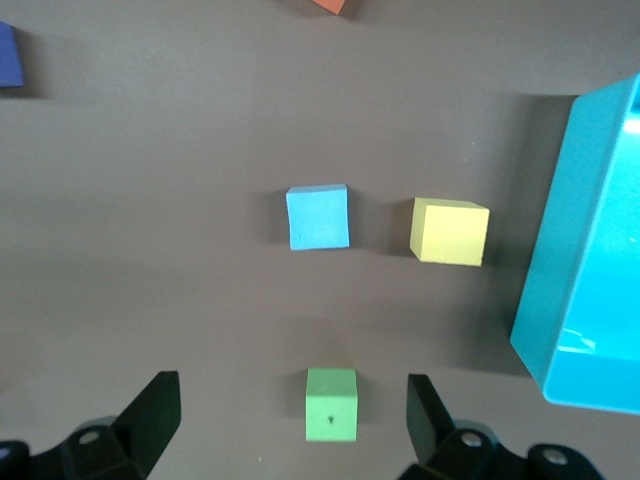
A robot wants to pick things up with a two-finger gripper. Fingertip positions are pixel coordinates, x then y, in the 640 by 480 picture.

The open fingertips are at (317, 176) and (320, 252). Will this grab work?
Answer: Yes

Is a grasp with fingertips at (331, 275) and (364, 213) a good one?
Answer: No

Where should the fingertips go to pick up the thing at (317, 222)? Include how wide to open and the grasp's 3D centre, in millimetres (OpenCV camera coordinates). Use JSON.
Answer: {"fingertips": [[282, 216], [356, 214]], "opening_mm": 80, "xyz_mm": [-3, -28, 421]}

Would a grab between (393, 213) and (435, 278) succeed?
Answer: No

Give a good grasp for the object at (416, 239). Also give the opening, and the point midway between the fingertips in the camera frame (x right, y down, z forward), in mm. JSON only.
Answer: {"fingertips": [[440, 267], [452, 190]], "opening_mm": 85, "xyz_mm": [135, -13, 422]}

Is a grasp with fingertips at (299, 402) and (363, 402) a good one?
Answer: Yes

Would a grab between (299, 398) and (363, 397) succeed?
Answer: Yes

